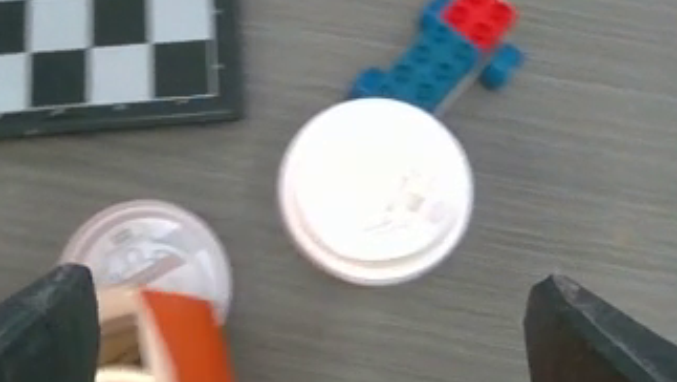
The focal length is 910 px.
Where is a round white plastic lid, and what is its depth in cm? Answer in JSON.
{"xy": [145, 246], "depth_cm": 50.2}
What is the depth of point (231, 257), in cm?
51.0
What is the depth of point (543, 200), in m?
0.519
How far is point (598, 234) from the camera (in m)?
0.513
